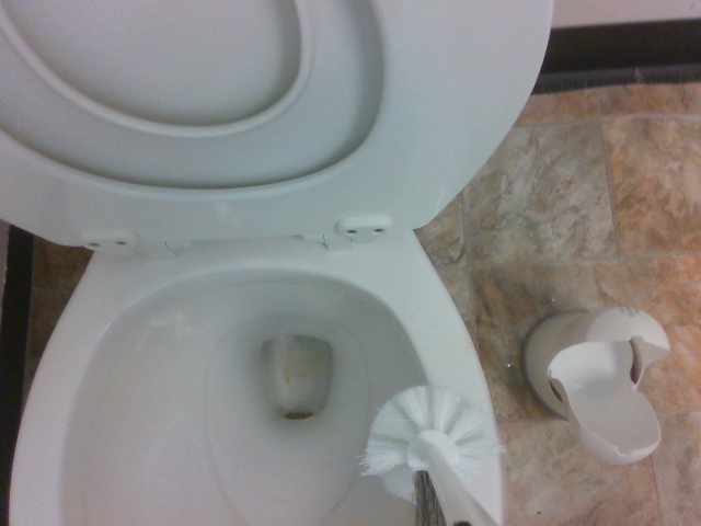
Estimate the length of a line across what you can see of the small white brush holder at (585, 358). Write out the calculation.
Real size ≈ 13.9 cm
Opposite edges: (586, 447), (600, 311)
Size in the image = √((600 - 586)² + (447 - 311)²) = 137 px
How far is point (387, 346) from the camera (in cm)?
56.1
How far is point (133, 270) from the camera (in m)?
0.519
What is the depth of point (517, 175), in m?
0.913
